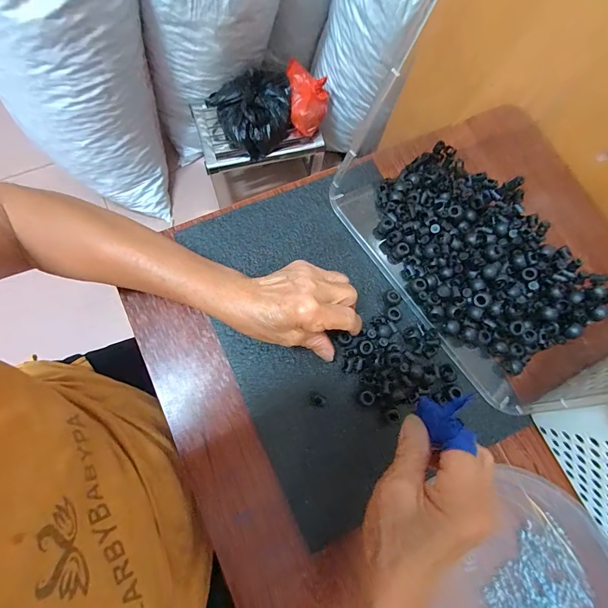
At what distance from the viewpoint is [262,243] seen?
0.36m

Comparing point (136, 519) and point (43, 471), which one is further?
point (136, 519)

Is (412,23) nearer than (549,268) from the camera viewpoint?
No

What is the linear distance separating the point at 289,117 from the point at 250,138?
4.70 inches

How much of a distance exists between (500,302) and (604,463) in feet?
0.51

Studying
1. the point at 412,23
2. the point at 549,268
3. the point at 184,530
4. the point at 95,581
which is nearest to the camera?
the point at 95,581

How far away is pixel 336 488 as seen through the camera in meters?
0.31

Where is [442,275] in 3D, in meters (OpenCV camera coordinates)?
(0.149, -0.030, 0.354)

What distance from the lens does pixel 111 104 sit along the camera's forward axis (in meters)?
0.69

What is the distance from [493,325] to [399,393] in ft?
0.40

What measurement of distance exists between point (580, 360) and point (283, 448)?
306 mm

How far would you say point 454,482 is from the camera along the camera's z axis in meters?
0.20

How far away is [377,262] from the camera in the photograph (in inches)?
14.55

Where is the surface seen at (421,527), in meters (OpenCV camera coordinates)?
(0.068, 0.130, 0.192)

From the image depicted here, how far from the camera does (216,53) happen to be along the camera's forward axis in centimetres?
71.2

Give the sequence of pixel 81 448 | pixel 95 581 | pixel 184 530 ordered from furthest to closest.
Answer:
pixel 184 530
pixel 81 448
pixel 95 581

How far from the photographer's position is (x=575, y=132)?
42.6cm

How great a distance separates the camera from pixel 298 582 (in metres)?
0.29

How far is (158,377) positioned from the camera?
333 mm

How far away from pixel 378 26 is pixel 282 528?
76.3 centimetres

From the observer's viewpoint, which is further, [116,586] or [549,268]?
[549,268]

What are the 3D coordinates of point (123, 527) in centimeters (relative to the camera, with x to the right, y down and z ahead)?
(-13.6, 16.9, 24.9)

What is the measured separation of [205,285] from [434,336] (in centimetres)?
23.1
